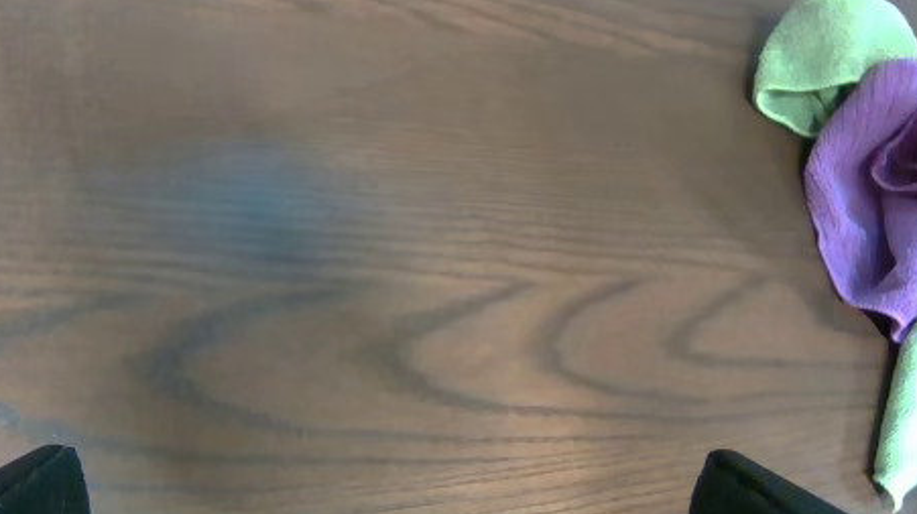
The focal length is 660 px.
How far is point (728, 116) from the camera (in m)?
0.504
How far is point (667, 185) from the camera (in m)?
0.456
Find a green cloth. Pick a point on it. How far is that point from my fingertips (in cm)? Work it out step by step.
Where the fingertips would meet: pixel (378, 482), depth ≈ 9.5 cm
Green cloth: pixel (840, 33), depth ≈ 48.2 cm
Forward = object depth − fingertip depth = 48.2 − 9.5 = 38.7 cm
Right of the fingertips ≈ 33.7 cm
Down from the fingertips ≈ -19.3 cm
Total distance = √(forward² + right² + down²) = √(38.7² + 33.7² + (-19.3)²) = 54.8 cm
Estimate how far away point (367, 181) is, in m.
0.377
